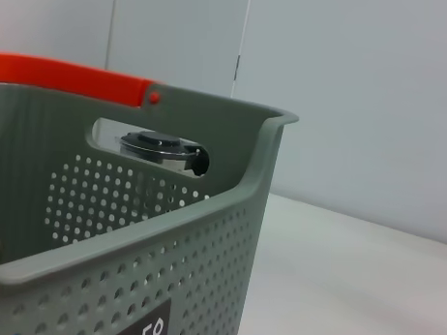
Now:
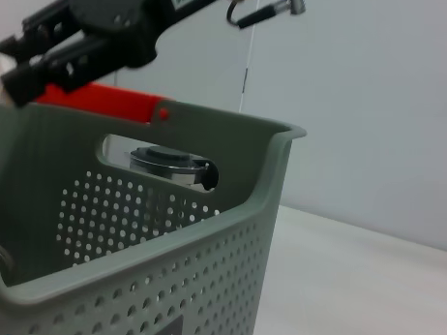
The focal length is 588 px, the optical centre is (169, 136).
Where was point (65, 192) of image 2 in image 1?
[54, 175]
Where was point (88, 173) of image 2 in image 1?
[77, 157]
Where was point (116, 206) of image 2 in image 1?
[105, 190]
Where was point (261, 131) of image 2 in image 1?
[253, 116]
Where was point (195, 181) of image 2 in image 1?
[186, 167]
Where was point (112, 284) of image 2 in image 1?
[99, 265]
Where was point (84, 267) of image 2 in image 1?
[71, 248]
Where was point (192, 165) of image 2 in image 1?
[182, 150]
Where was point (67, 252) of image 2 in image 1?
[55, 235]
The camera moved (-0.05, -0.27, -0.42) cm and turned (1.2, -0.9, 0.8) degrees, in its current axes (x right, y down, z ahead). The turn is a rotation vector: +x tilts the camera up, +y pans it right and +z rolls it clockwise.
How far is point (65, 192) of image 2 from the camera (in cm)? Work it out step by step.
Same point in image 1: (54, 175)
Lens distortion: small
Corrected for the turn = (54, 175) rotated by (-1.2, 0.9, -0.8) degrees = (64, 189)
Disparity in y = 189 - 192 = -3 px, too small to triangulate
Estimated depth: about 49.3 cm
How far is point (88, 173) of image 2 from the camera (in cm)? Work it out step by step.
Same point in image 1: (77, 157)
Lens distortion: small
Corrected for the turn = (77, 157) rotated by (-1.2, 0.9, -0.8) degrees = (87, 170)
Disparity in y = 170 - 173 = -3 px, too small to triangulate
Estimated depth: about 48.5 cm
